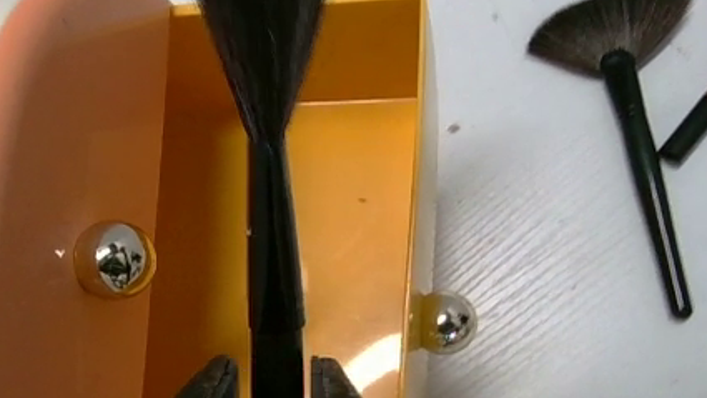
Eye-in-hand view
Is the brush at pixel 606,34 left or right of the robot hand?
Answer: Right.
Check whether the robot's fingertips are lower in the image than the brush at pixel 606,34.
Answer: Yes.
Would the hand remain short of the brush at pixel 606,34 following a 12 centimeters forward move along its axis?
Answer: Yes.
